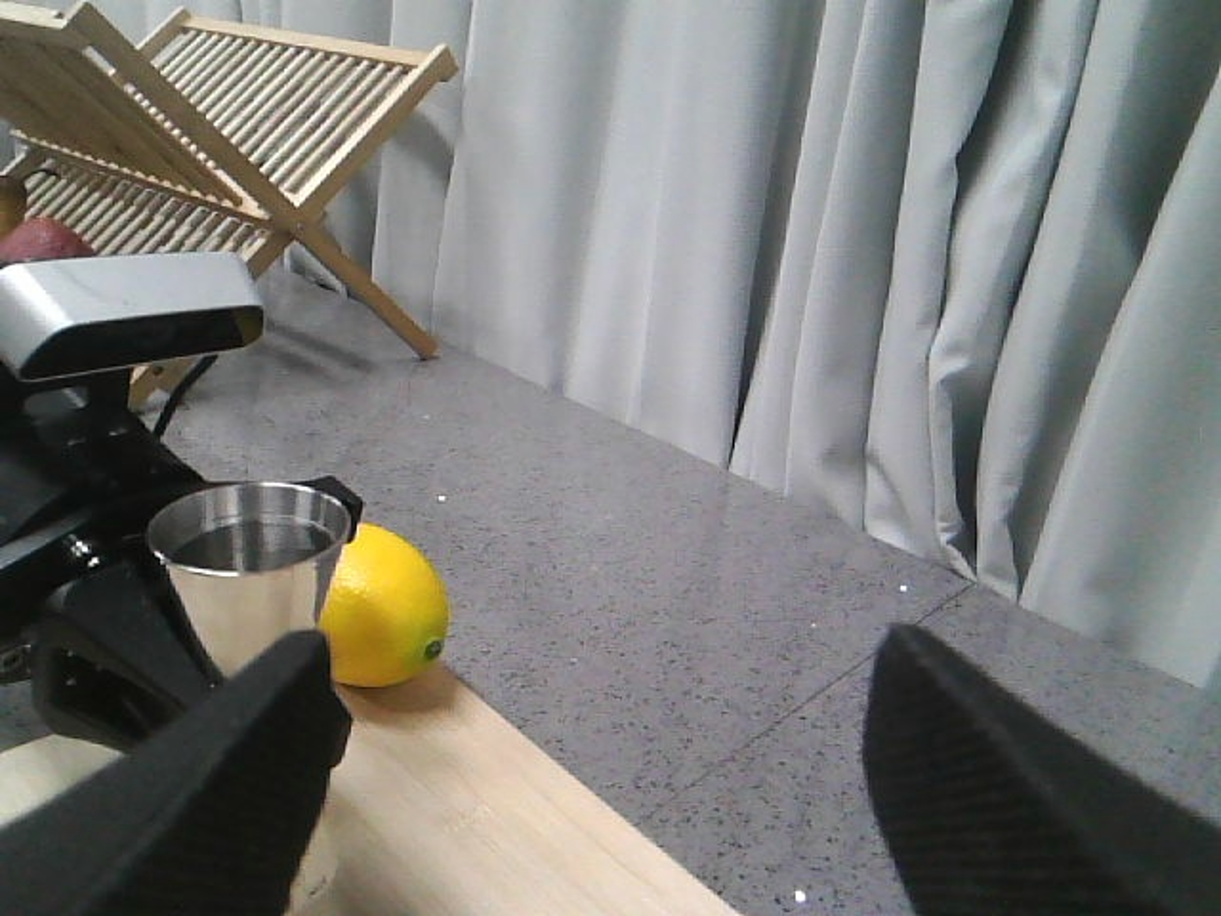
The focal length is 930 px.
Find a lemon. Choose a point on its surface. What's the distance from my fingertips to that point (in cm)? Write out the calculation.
Where the fingertips would meet: pixel (622, 691), depth: about 11.7 cm
Lemon: pixel (384, 621), depth: about 37.2 cm
Forward = object depth - fingertip depth = 37.2 - 11.7 = 25.5 cm
Right of the fingertips: about -9.3 cm
Down from the fingertips: about 4.1 cm
Distance = sqrt(forward^2 + right^2 + down^2) = sqrt(25.5^2 + (-9.3)^2 + 4.1^2) = 27.5 cm
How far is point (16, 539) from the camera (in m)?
0.253
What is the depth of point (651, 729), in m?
0.432
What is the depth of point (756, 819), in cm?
38.9
